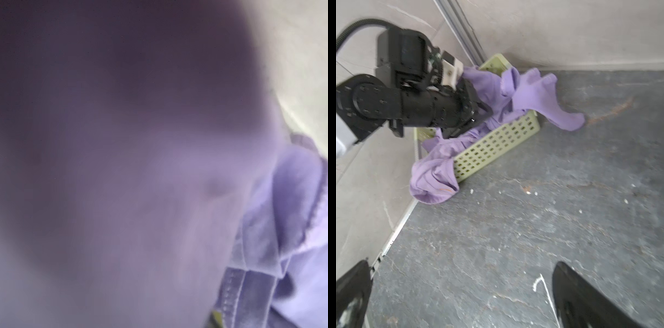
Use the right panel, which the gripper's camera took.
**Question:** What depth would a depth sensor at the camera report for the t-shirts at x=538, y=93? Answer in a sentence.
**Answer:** The t-shirts at x=538, y=93 sits 33.3 centimeters from the camera.

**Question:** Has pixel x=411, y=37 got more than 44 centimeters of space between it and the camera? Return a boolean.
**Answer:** false

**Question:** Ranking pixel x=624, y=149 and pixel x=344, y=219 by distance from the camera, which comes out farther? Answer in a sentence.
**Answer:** From the camera's viewpoint, the farther of pixel x=624, y=149 and pixel x=344, y=219 is pixel x=344, y=219.

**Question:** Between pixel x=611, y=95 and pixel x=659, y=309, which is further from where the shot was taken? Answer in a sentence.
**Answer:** From the camera's viewpoint, the farther of pixel x=659, y=309 and pixel x=611, y=95 is pixel x=611, y=95.

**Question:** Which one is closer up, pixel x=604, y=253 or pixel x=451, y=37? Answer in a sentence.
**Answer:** Checking pixel x=604, y=253 against pixel x=451, y=37, the one with less depth is pixel x=604, y=253.

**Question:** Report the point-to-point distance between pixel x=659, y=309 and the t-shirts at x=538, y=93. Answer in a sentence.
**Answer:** Taking depth into account, pixel x=659, y=309 and the t-shirts at x=538, y=93 are 30.0 centimeters apart.

